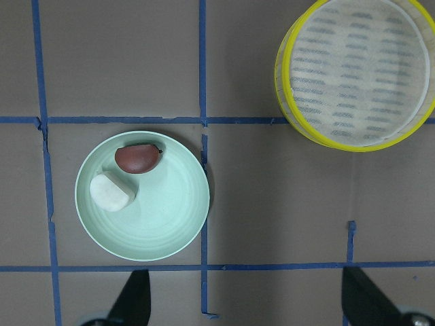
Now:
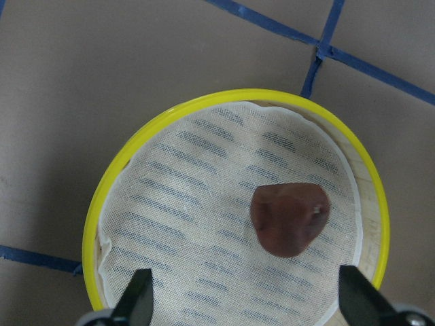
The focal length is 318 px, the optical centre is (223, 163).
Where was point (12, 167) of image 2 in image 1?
[234, 62]
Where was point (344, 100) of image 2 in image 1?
out of view
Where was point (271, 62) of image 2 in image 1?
out of view
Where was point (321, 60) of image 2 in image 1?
out of view
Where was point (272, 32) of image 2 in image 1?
out of view
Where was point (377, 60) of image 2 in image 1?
out of view
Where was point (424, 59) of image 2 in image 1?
out of view
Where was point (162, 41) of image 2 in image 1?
out of view
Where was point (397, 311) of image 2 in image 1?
on the gripper
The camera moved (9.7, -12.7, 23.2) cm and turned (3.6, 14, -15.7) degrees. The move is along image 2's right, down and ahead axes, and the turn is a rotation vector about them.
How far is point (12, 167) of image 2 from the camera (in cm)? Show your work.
Same point in image 1: (234, 62)
Lens distortion: small
With the camera's turn undone = (234, 62) rotated by (-3.6, -14, 15.7) degrees = (181, 79)
Parallax in x = 181 - 12 = 169 px
Pixels from centre = 181 - 223 = -42 px
Depth = (focal length × move right - pixels from centre × move ahead) / parallax = (318 × 9.7 - (-42) × 23.2) / 169 = (3084.6 - (-974.4)) / 169 = 4059 / 169 = 24.0 cm
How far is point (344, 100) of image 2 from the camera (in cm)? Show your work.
Same point in image 1: out of view, so can't triangulate
Depth ≈ 28.0 cm
